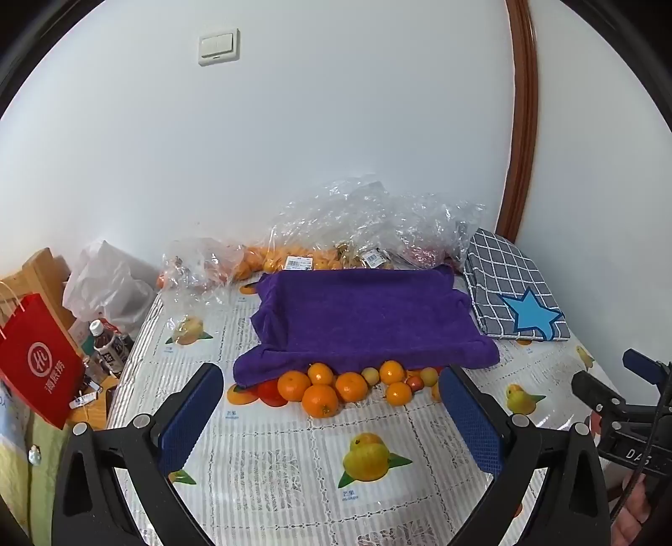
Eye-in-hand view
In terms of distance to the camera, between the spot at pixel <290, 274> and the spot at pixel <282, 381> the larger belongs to the spot at pixel <290, 274>.
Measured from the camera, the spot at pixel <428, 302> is 0.469 m away.
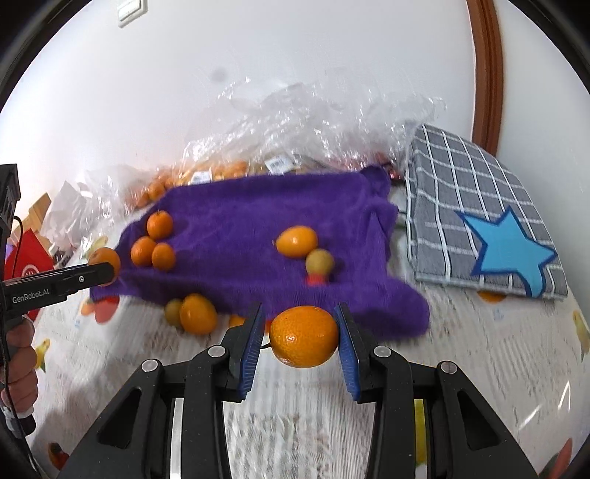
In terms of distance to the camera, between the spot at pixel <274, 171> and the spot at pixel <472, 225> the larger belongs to the spot at pixel <274, 171>.
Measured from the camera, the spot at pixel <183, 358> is 0.164 m away.
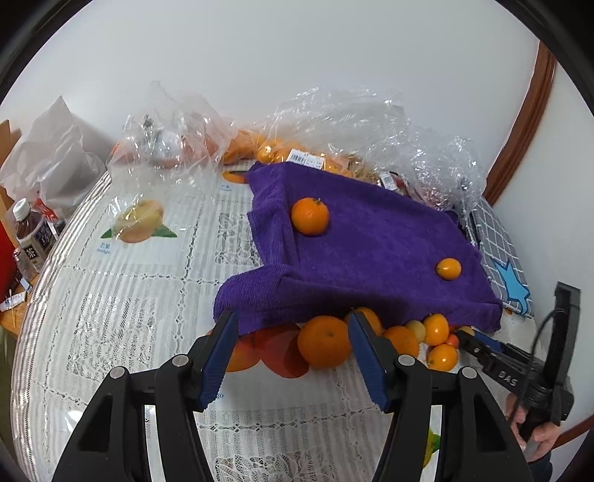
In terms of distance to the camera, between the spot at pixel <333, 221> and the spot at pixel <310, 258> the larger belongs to the spot at pixel <333, 221>.
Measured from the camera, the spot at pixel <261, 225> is 0.209 m away.
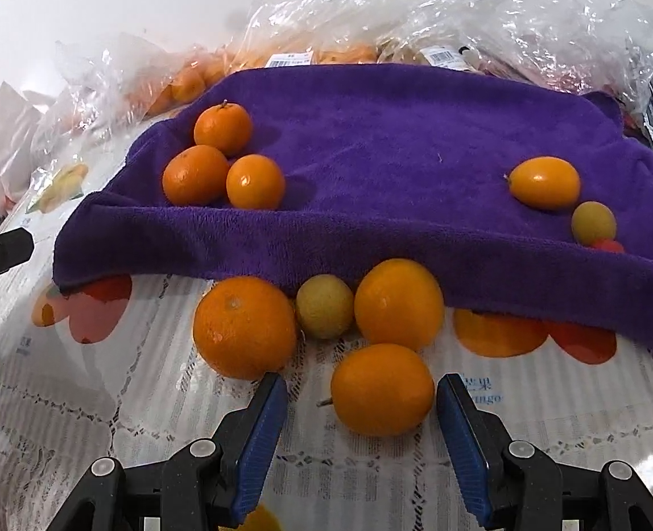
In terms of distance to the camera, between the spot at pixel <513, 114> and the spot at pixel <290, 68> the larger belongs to the spot at pixel <290, 68>.
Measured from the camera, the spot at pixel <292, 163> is 0.222 m away.
